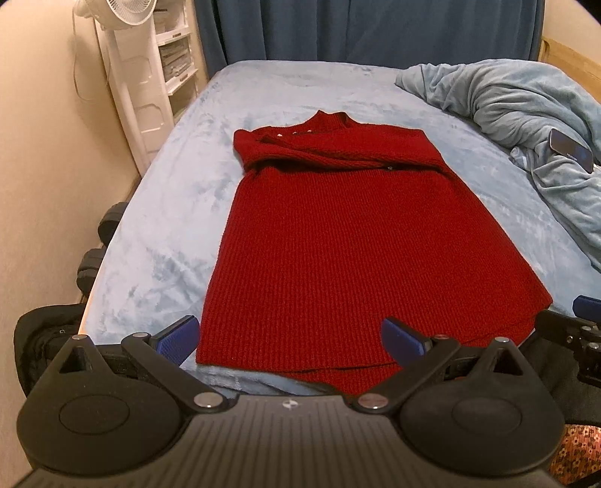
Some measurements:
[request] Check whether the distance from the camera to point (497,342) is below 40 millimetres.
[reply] nope
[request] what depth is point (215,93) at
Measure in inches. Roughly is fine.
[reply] Estimated at 35 inches.
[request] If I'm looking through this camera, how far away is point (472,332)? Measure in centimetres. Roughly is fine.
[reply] 30 centimetres, roughly.
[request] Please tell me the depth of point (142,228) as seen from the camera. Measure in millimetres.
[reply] Maybe 426 millimetres.
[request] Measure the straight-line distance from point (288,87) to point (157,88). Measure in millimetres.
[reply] approx 528 millimetres
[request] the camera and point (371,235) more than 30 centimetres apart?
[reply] yep
